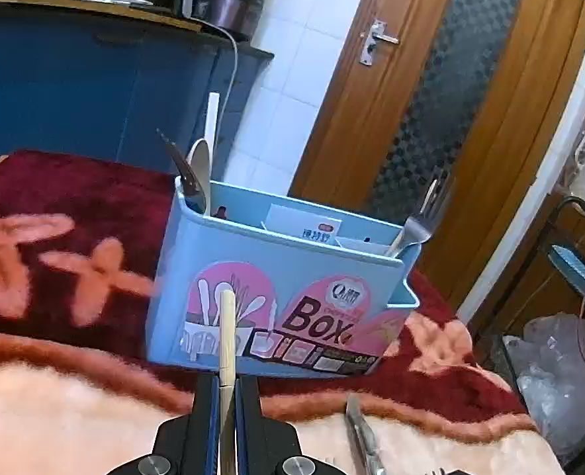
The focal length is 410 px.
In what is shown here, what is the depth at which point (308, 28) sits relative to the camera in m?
1.470

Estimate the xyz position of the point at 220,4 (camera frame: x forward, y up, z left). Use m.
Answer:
(1.277, 0.837, 0.225)

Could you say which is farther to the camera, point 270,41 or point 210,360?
point 270,41

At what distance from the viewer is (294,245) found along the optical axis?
0.227 m

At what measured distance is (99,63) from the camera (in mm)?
745

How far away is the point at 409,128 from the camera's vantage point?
143.6 cm

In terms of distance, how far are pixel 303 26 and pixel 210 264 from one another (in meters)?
1.517

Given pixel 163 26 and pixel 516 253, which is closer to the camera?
pixel 163 26

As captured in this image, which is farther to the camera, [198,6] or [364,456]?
[198,6]

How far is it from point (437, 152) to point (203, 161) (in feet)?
4.537

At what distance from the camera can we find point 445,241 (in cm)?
155.0

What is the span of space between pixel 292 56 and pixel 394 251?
1.408m

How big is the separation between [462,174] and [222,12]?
3.440 feet

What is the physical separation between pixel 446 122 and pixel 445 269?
57.9 cm

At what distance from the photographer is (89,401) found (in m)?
0.193

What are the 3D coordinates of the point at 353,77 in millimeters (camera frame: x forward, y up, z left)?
(1396, 578, -234)

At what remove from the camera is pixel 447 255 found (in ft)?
5.135

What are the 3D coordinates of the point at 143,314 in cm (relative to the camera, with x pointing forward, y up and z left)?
(27.6, -5.5, 10.7)

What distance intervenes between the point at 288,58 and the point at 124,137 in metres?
0.841

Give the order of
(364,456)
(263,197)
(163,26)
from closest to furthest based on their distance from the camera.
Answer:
(364,456), (263,197), (163,26)

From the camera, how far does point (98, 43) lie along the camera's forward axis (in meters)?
0.710

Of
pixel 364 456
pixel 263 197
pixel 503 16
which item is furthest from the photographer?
pixel 503 16

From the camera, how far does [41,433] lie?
161 millimetres
